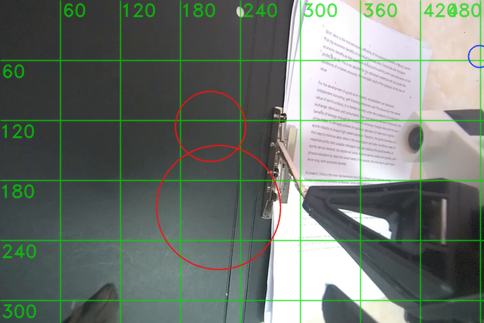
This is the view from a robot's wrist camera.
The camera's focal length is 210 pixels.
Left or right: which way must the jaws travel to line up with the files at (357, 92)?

The answer is right.

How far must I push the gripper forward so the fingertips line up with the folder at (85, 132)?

Estimated 3.2 inches.

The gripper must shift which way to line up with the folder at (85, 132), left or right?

Pretty sure it's left.

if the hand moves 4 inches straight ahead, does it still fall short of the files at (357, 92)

yep

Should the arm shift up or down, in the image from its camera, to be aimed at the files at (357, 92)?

Up.

